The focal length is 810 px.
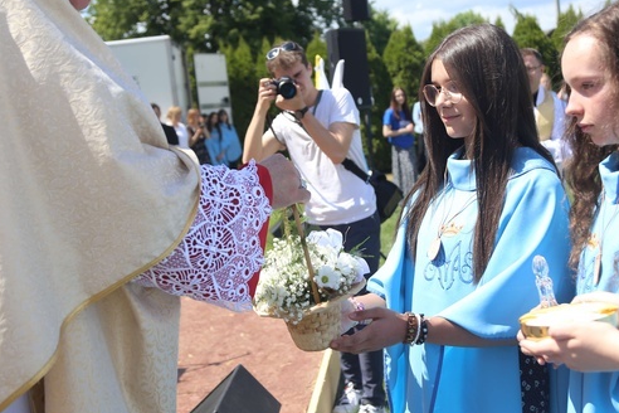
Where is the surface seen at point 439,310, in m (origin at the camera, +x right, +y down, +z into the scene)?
(0.41, 0.33, 2.57)

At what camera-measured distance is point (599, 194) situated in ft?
7.47

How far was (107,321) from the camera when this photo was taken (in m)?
1.94

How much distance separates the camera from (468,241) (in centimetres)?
251

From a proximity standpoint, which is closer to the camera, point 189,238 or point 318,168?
point 189,238

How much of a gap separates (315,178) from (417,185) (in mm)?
1952

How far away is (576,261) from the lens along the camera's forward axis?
2.19 m

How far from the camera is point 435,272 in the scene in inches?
103

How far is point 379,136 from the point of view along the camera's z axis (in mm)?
20945

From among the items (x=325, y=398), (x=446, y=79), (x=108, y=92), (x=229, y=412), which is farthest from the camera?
(x=325, y=398)

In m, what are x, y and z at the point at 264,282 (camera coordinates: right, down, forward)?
(-0.14, 0.24, 2.58)

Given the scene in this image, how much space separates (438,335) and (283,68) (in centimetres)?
281

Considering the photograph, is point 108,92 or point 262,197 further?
point 262,197

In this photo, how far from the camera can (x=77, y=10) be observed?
2.10 meters

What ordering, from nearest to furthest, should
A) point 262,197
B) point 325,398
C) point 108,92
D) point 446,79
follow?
point 108,92
point 262,197
point 446,79
point 325,398

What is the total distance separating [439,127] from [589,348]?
4.59ft

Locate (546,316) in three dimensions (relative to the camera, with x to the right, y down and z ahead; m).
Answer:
(0.48, 0.22, 1.67)

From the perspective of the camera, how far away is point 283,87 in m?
4.66

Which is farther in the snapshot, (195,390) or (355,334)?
(195,390)

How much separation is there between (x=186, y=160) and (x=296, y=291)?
720mm

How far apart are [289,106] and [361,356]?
1.52 metres

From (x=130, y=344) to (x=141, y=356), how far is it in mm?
42

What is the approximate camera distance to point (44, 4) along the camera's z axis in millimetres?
1863
